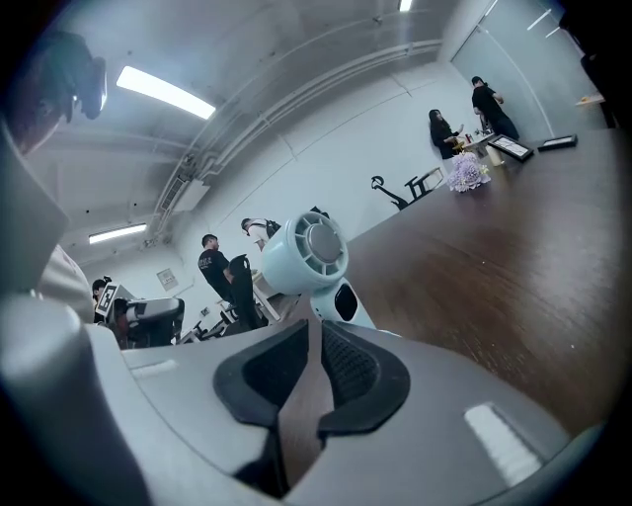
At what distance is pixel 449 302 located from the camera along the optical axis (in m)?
0.140

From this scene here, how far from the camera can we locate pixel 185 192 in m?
2.215

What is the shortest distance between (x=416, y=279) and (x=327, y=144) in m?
2.685

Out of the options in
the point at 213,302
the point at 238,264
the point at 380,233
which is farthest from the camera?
the point at 213,302

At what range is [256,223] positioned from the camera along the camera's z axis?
2065 millimetres

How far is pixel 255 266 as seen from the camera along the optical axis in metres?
3.105

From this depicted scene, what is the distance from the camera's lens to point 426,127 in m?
1.771

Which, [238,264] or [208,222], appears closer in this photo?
[238,264]

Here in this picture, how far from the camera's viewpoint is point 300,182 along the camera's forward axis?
248.5 centimetres

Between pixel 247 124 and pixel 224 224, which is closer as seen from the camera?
pixel 247 124

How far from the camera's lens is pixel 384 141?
2022 mm

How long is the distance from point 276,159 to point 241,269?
7.010 ft

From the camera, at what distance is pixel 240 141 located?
2.004 m

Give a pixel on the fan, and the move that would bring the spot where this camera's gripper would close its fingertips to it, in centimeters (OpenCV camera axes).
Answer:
[306,252], offset (0.0, -4.9, -1.0)

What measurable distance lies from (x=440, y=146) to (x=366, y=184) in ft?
4.852

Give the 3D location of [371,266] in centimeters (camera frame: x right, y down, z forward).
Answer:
(13.7, 4.8, 35.9)

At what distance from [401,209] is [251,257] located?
2933 millimetres

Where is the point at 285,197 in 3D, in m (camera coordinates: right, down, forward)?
(-0.562, -0.906, 2.606)
